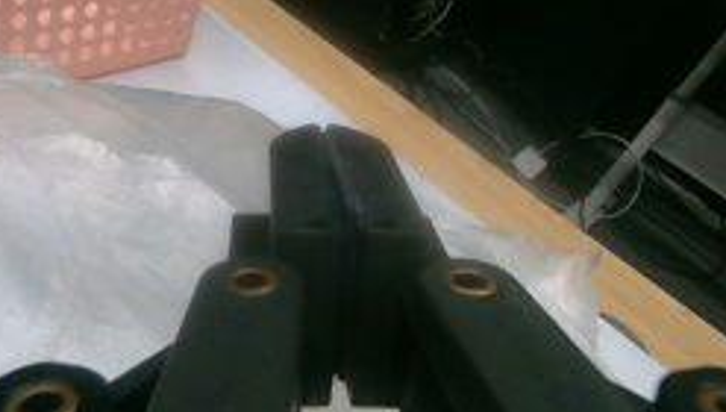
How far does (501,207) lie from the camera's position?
0.479 m

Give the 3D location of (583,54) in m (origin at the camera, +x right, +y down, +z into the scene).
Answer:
(0.571, -0.401, 1.749)

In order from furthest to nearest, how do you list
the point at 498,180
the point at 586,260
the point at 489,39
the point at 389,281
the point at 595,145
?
the point at 489,39
the point at 595,145
the point at 498,180
the point at 586,260
the point at 389,281

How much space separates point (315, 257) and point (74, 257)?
0.801 ft

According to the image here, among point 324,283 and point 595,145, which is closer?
point 324,283

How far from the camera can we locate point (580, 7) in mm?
1737

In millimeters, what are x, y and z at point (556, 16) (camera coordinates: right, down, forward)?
(525, -523, 1810)

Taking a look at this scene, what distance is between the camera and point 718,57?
4.760ft

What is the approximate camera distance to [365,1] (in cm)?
165.3

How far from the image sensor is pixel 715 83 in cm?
149.4

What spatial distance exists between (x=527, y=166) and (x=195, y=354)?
5.902 ft

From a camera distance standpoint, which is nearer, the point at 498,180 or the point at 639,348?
the point at 639,348

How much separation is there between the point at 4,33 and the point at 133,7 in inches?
3.30

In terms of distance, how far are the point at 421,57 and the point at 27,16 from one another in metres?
1.770

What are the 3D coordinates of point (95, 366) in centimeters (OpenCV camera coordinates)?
(-11.1, 6.7, 25.7)

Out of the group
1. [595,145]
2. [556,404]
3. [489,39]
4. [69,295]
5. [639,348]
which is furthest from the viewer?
[489,39]

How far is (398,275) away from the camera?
0.081 metres

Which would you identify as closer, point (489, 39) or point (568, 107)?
point (568, 107)

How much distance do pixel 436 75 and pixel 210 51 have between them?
164.8 centimetres

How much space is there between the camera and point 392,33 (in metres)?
1.874

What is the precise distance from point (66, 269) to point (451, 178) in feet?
0.941

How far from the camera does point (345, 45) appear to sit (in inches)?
67.93

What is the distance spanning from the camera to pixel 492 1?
6.597 feet
